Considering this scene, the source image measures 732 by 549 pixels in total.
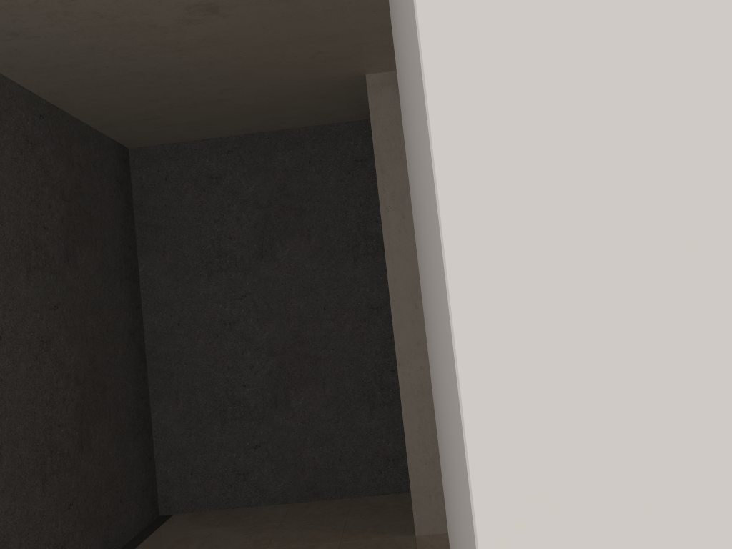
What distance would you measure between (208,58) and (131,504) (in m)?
2.64

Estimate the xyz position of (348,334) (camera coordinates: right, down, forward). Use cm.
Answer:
(-12, 40, 422)

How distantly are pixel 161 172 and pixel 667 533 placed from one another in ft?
14.2

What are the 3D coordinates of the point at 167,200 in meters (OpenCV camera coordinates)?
(-1.36, -0.51, 4.35)

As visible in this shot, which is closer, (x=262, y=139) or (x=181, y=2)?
(x=181, y=2)

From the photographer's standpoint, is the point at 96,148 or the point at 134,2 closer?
the point at 134,2

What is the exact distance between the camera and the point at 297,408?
4.21 meters

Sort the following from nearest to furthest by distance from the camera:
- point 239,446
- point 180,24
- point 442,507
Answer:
point 180,24 < point 442,507 < point 239,446

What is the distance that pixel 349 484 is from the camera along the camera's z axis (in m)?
4.17

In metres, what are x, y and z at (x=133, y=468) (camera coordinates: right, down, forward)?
(-1.44, 1.20, 3.92)

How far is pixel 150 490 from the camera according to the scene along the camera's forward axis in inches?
163

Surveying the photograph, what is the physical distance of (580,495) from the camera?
0.42 metres

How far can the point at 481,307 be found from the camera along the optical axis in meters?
0.43

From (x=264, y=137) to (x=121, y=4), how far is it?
186cm

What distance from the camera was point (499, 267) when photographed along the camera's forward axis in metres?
0.44

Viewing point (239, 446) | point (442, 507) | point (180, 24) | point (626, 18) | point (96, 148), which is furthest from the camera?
point (239, 446)

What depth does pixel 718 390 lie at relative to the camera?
422mm

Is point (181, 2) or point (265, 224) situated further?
point (265, 224)

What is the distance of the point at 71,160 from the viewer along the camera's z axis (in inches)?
141

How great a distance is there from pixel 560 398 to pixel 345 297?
3.82 meters

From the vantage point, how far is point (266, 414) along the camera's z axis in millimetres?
4223

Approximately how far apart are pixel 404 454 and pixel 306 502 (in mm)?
720

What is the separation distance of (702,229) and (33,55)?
3.11 meters
